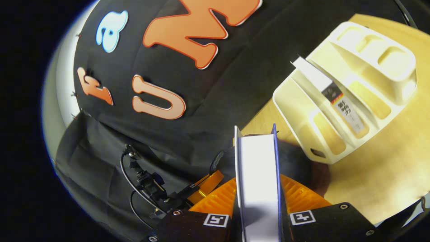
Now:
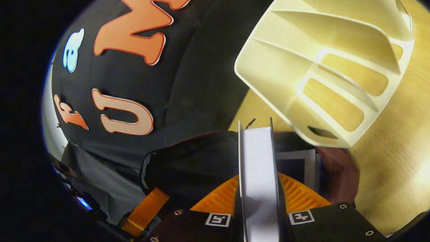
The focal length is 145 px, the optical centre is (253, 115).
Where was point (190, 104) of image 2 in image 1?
[222, 104]
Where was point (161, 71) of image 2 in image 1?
[205, 74]
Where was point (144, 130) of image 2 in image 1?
[173, 115]
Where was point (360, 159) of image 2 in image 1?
[335, 173]
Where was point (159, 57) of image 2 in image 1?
[209, 64]
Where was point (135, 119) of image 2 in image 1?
[169, 106]
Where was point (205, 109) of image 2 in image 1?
[232, 110]
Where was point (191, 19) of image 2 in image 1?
[242, 37]
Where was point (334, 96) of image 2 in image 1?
[332, 130]
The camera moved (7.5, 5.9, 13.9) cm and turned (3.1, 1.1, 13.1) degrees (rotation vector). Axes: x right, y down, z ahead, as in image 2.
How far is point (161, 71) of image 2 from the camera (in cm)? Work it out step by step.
In image 1: (205, 74)
Lens distortion: too large to triangulate
Depth by eye ≈ 37.4 cm
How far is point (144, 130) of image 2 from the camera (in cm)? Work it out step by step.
In image 1: (173, 115)
Lens distortion: too large to triangulate
Depth by eye ≈ 49.1 cm
